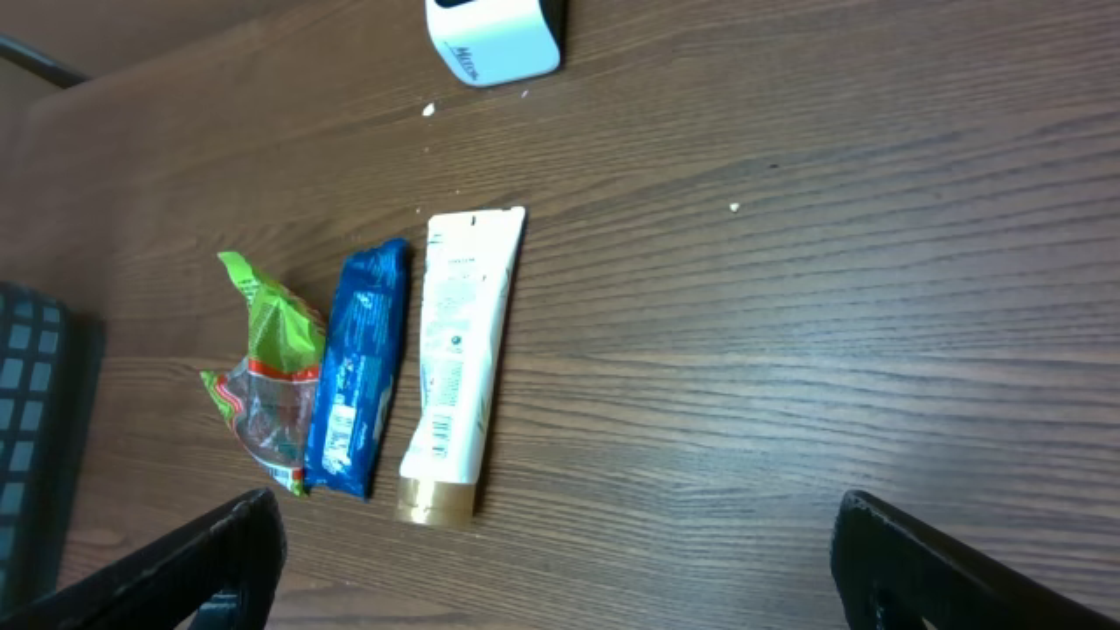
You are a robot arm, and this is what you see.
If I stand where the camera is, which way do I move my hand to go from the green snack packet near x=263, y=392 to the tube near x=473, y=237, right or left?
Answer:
right
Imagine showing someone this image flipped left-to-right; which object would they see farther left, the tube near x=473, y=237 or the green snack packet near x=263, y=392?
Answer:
the tube
